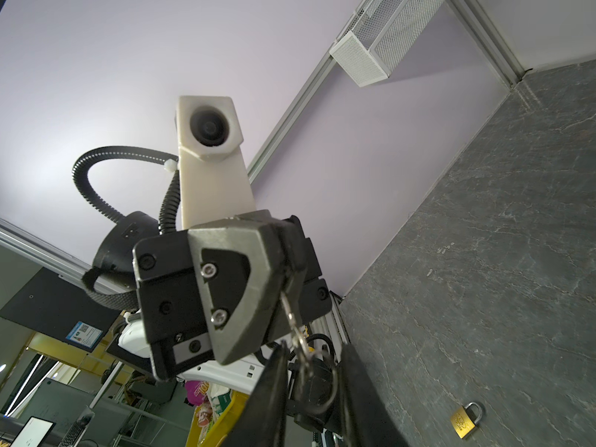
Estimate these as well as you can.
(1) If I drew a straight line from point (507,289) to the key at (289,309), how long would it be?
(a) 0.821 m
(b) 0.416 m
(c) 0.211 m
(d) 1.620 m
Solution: b
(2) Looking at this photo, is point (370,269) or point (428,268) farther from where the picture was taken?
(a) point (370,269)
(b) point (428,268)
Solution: a
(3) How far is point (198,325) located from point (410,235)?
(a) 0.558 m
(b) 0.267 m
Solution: a
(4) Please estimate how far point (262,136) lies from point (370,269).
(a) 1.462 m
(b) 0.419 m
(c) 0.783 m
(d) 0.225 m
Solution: b
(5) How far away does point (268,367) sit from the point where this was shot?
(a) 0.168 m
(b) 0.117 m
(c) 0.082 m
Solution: c
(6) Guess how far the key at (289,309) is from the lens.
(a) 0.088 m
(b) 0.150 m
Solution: a
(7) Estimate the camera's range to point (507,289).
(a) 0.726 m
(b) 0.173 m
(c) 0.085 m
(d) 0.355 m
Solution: d
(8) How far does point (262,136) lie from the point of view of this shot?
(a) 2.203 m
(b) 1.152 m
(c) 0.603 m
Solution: c
